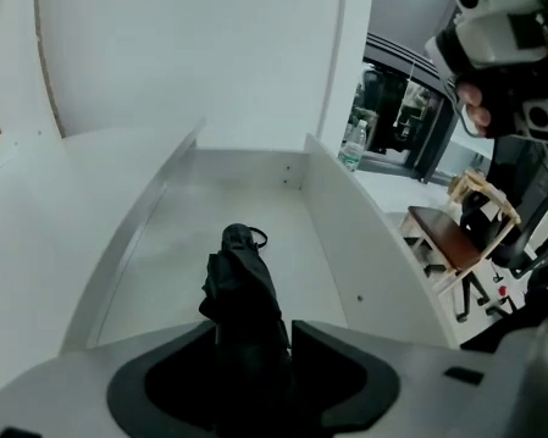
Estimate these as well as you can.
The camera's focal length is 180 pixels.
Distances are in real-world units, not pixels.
Q: Please compute the straight-line distance between the spot at (367, 282) and the spot at (203, 143).
A: 68.4cm
Q: does the spot at (294, 148) exceed 50cm in distance from the camera
A: yep
Q: In terms of depth, which comes first from the camera: the spot at (367, 282) or the spot at (203, 143)?
A: the spot at (367, 282)
Q: Ranking the spot at (111, 96) and the spot at (241, 248) by distance from the camera, which comes out farther?
A: the spot at (111, 96)
Q: Is the camera closer to the spot at (366, 311) than to the spot at (287, 215)?
A: yep
